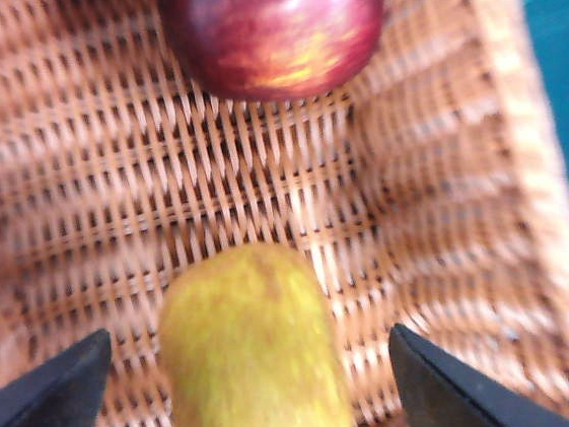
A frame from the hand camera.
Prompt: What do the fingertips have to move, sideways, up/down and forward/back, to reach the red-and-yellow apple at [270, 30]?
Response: 4 mm right / 77 mm up / 24 mm forward

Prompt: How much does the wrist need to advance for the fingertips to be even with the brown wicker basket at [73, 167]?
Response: 55 mm

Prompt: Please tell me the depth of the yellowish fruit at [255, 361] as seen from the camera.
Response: 117 mm

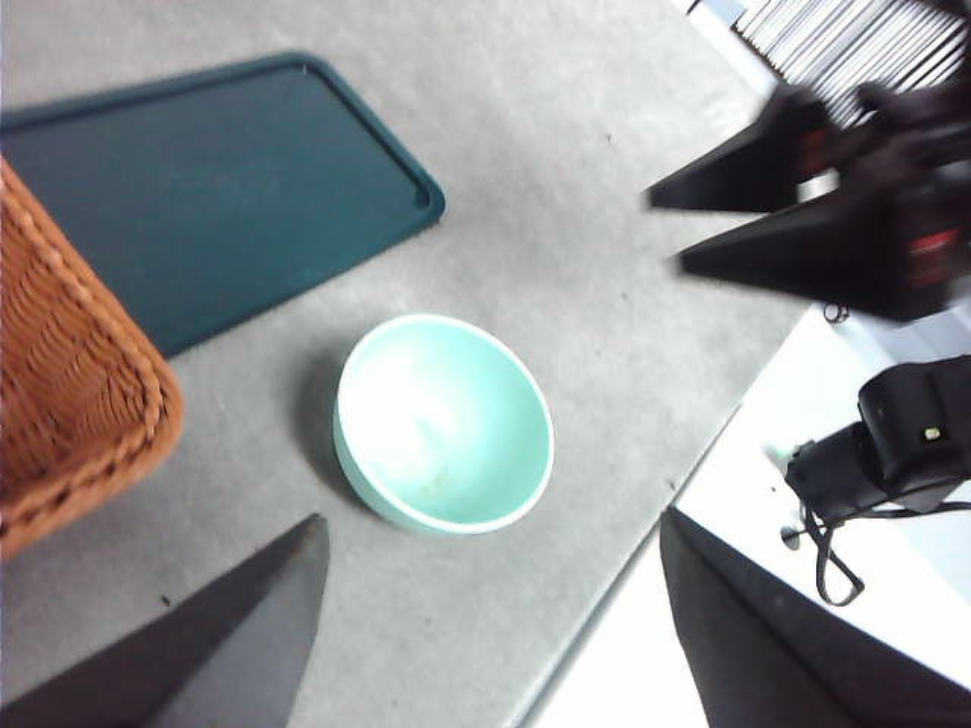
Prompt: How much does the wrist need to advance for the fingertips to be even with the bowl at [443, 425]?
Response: 268 mm

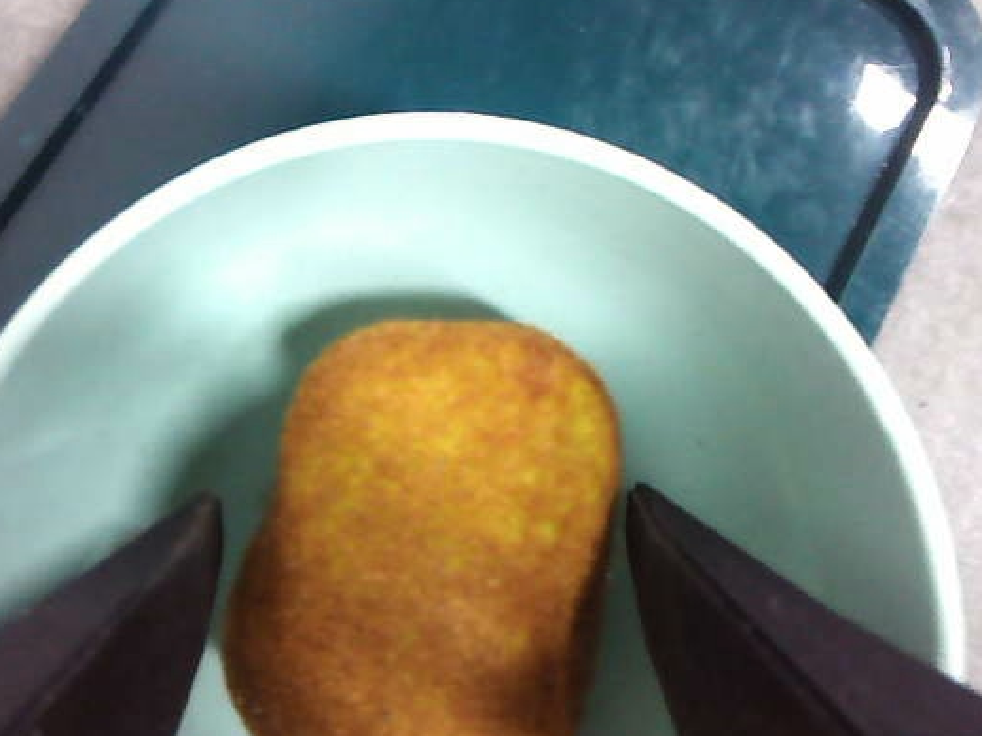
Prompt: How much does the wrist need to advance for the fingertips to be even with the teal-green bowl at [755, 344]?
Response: 6 mm

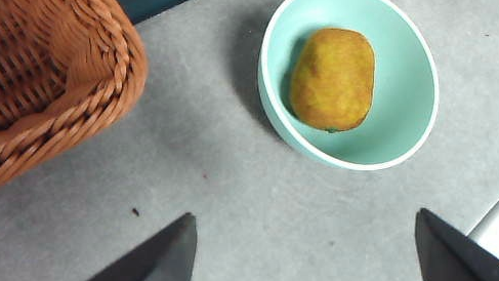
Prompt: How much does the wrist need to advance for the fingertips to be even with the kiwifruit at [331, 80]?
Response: 169 mm

